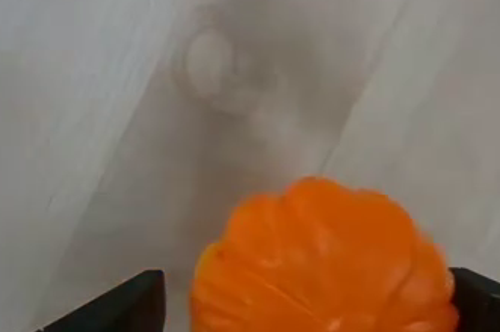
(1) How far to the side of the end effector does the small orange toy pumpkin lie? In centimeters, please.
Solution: right by 0.3cm
